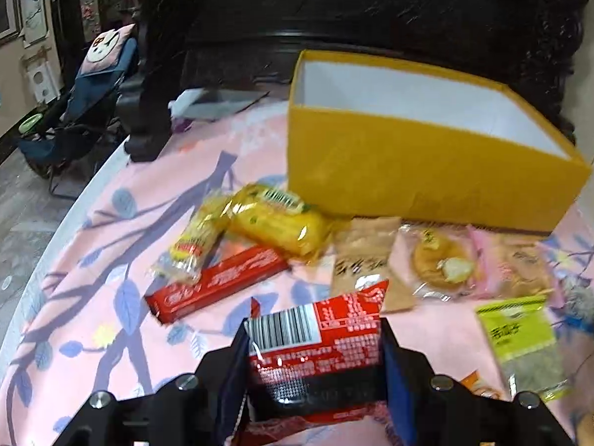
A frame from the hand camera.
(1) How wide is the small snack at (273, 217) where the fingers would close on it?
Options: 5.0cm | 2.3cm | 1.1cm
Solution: 5.0cm
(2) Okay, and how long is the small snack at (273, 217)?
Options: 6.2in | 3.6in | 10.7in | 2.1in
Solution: 3.6in
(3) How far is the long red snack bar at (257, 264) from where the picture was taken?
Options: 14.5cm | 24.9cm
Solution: 24.9cm
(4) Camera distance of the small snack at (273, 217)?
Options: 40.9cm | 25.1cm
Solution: 25.1cm
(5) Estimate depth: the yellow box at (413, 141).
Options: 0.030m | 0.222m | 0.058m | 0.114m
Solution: 0.222m
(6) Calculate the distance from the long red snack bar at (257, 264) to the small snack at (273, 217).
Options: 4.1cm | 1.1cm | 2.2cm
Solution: 4.1cm
